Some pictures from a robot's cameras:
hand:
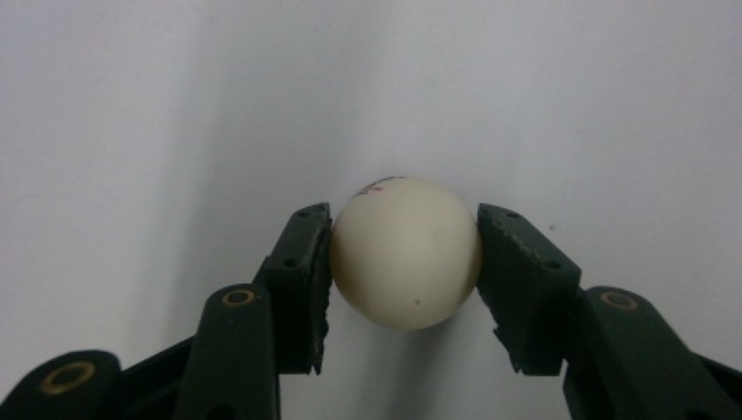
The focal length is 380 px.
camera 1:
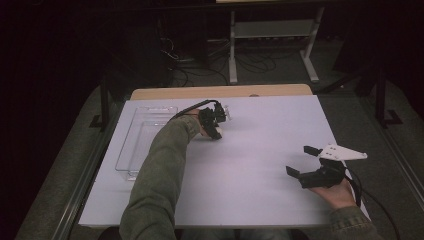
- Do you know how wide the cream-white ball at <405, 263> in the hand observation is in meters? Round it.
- 0.03 meters.
